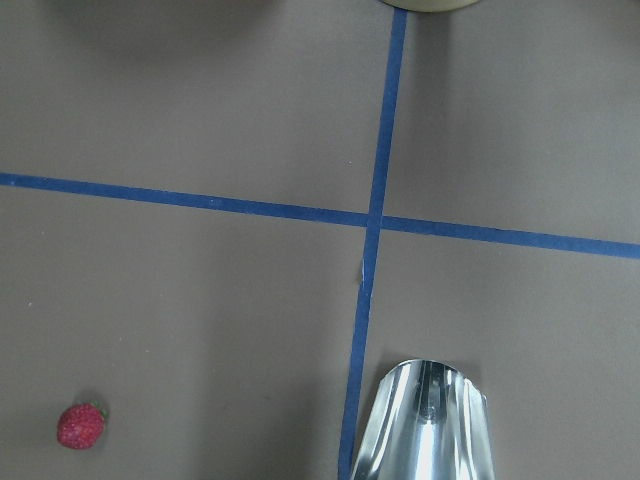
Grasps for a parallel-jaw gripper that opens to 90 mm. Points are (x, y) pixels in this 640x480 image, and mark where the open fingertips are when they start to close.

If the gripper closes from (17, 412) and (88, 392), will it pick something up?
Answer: No

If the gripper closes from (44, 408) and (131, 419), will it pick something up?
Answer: Yes

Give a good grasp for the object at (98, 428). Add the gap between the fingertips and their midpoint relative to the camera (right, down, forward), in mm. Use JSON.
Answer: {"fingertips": [[70, 390], [103, 454]], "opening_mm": 53, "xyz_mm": [-174, 137, 343]}

